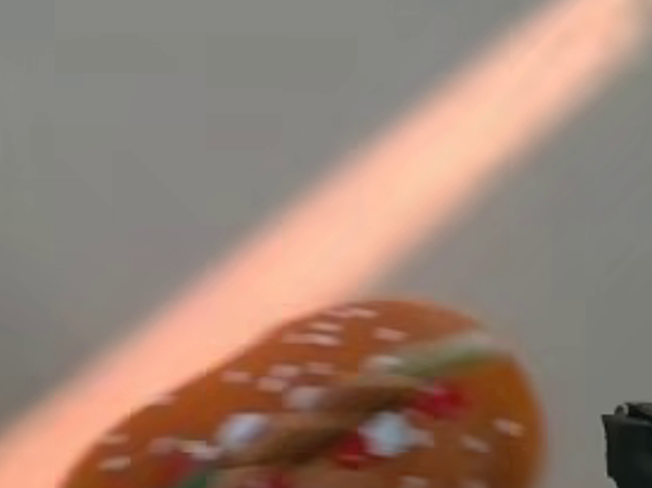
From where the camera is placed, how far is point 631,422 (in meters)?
0.097

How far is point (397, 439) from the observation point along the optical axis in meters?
0.133

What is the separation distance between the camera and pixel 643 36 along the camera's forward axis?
249 millimetres

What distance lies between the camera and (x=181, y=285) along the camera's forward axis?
19.9cm

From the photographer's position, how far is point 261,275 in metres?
0.202

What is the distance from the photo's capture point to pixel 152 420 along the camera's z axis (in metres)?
0.137

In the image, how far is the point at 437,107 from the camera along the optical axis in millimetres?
233

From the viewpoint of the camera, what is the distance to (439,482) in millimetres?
132
